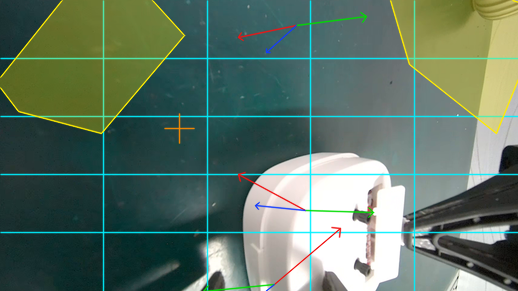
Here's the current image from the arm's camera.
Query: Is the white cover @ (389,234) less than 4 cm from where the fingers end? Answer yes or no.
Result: No.
